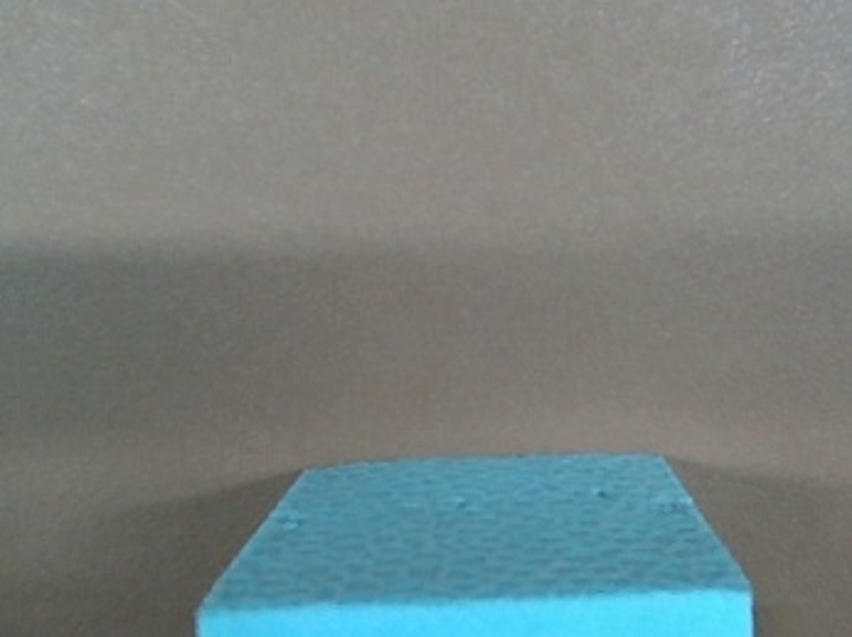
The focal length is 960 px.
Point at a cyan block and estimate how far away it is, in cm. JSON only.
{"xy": [464, 623], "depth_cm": 9.6}
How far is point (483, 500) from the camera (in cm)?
13.2
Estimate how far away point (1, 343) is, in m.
0.152
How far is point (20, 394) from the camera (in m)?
0.153
